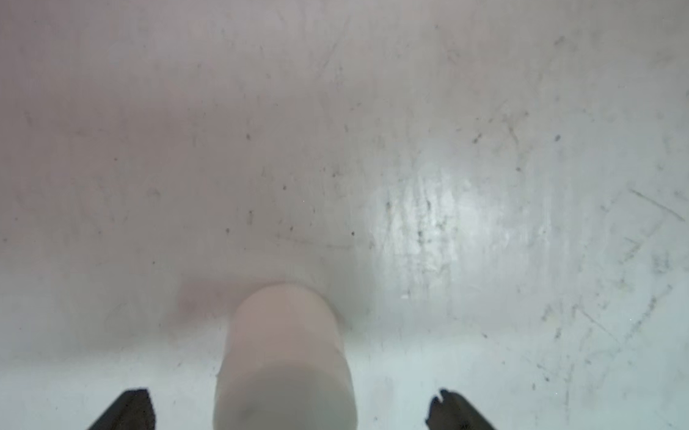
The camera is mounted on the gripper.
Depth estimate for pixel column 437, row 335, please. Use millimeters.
134
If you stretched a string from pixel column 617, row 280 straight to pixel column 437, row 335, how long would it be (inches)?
2.2
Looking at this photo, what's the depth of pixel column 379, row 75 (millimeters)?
107
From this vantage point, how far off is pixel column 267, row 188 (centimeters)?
11.1
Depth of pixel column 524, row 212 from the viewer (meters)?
0.126
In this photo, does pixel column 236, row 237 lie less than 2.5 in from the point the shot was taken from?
No
